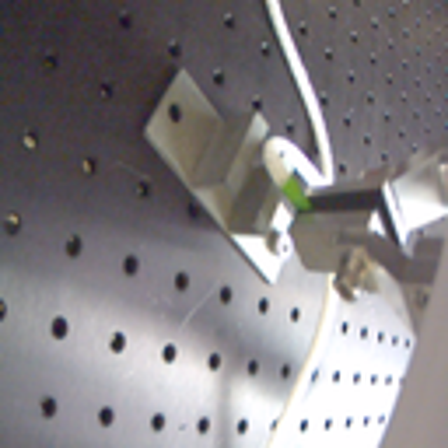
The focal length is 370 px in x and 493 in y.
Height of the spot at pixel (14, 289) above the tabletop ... 0.0 cm.
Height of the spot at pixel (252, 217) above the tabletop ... 2.3 cm.
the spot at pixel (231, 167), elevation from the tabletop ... 2.8 cm.
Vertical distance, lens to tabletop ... 14.0 cm.
